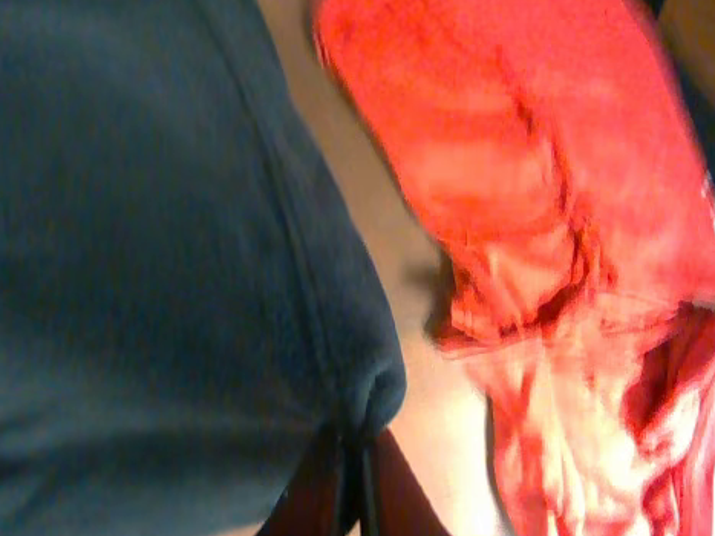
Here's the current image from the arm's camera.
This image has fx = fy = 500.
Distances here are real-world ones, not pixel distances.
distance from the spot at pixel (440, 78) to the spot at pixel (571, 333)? 8.6in.
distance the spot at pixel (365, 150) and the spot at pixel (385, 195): 1.6in.
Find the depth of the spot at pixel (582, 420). 15.5in.
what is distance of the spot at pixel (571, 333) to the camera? 14.8in.
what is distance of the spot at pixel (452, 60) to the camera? 15.1in.
